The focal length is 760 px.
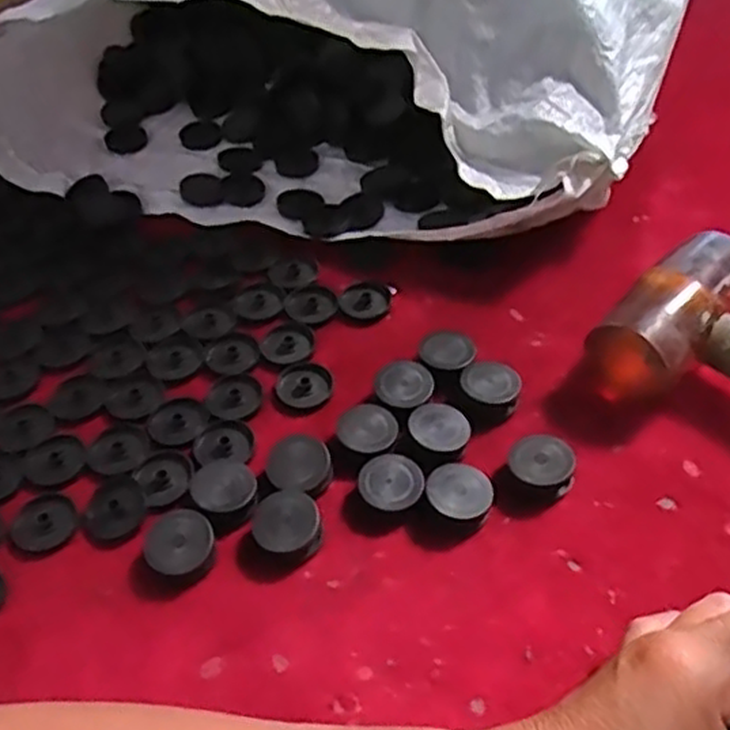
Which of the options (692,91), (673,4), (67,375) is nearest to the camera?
(67,375)

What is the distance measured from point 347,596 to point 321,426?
0.102m

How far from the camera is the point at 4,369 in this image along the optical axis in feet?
1.519

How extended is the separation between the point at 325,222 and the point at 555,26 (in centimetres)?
19.2

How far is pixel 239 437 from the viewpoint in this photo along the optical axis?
42.1 centimetres

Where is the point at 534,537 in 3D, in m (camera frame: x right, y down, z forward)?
(0.085, 0.086, 0.378)

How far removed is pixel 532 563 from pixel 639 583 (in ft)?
0.165

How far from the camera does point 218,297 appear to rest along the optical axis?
1.610 ft

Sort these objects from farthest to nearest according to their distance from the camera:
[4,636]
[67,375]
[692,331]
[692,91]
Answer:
[692,91]
[67,375]
[692,331]
[4,636]

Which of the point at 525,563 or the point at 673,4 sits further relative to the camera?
the point at 673,4

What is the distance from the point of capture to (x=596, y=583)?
0.360 m

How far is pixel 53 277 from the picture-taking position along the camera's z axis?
512mm

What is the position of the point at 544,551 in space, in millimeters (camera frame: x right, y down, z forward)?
(88, 91, 373)

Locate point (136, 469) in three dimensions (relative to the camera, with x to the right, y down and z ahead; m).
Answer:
(-0.122, 0.056, 0.408)

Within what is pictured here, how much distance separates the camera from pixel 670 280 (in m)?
0.416

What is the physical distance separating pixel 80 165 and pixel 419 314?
30.3 cm

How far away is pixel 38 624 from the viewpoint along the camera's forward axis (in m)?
0.361

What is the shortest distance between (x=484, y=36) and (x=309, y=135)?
0.157 meters

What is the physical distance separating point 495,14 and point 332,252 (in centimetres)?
18.4

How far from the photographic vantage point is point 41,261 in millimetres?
522

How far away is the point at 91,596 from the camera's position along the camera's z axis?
0.367 m

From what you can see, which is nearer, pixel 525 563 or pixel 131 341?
pixel 525 563

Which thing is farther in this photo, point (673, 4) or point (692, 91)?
point (692, 91)
